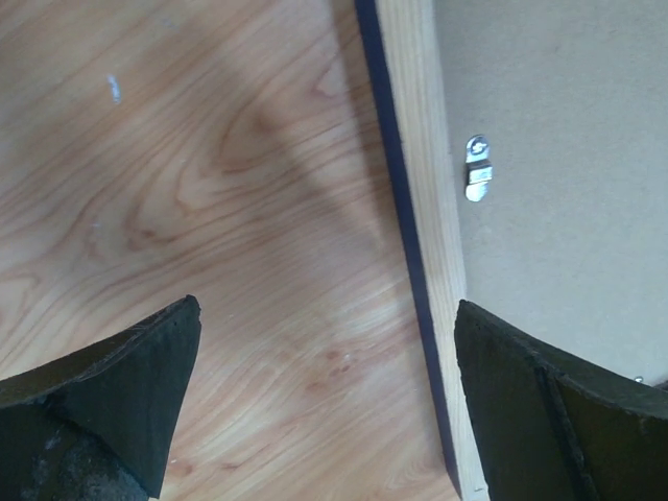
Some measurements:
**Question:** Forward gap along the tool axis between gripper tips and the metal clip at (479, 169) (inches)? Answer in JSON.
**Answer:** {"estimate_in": 1.9}

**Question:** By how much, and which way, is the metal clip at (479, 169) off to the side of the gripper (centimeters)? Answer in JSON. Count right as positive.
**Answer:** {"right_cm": 5.7}

